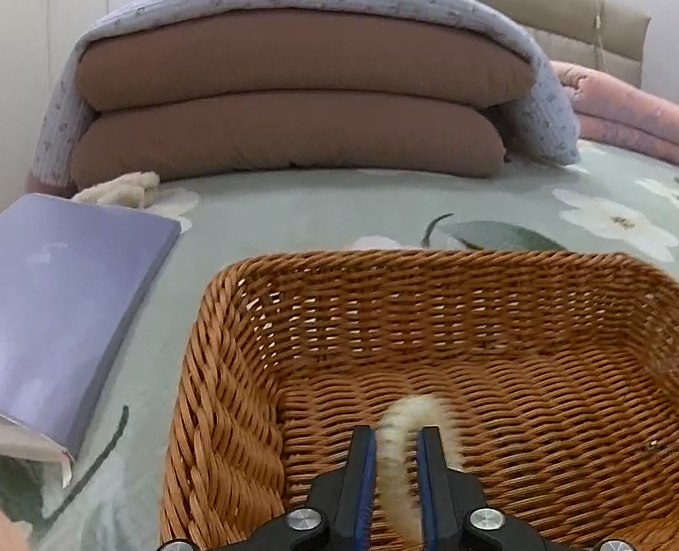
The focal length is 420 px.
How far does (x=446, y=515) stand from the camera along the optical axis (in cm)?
7.3

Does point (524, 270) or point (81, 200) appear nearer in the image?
point (524, 270)

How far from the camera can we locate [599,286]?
0.234m

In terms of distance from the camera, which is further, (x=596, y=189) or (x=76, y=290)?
(x=596, y=189)

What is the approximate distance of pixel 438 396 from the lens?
0.667ft

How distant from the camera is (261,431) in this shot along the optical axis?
16.8cm

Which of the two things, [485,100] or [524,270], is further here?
[485,100]

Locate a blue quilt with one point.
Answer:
(300, 91)

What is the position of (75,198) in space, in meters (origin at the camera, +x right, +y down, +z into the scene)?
(-0.276, -0.088, 0.366)

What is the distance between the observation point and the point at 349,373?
0.219 m

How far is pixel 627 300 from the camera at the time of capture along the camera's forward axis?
232mm

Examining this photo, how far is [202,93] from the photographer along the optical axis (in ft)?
1.584

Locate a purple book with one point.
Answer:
(30, 300)

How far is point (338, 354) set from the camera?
0.221m

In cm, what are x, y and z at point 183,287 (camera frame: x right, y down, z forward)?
(-12.1, 0.7, 30.8)

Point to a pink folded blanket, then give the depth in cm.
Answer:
(632, 118), 98.2 cm

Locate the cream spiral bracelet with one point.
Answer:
(409,429)

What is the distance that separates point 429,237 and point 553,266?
0.167 meters

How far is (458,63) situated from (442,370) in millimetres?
455

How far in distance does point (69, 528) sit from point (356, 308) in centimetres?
18.9

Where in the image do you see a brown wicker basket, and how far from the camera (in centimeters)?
(233, 341), 17.5 centimeters

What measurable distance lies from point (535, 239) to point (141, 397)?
14.90 inches
